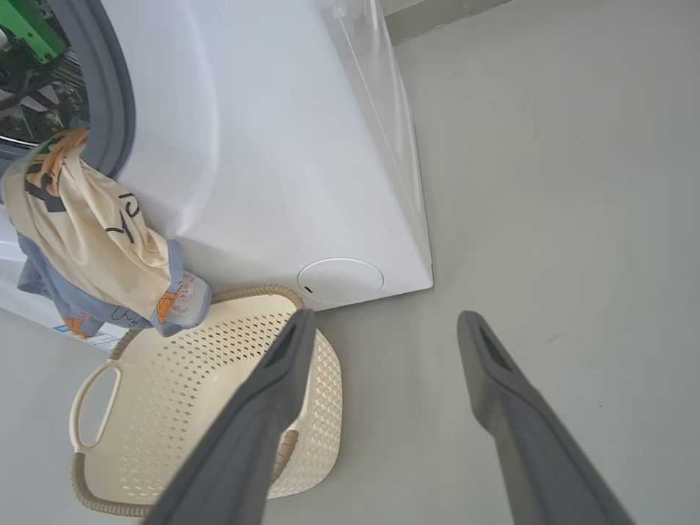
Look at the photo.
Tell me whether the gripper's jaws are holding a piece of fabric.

No, there is nothing between the gripper's jaws.

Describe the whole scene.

A white front-loading washing machine stands on a plain grey floor, with a cream and blue printed cloth hanging out of its round opening. A cream perforated basket with a handle sits on the floor below it. Two dark grey gripper jaws reach into the view from the bottom edge.

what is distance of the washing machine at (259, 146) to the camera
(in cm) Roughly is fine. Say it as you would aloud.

twenty-eight centimetres

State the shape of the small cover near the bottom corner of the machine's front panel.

Round, like an oval from this angle

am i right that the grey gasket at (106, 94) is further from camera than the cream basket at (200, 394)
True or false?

false

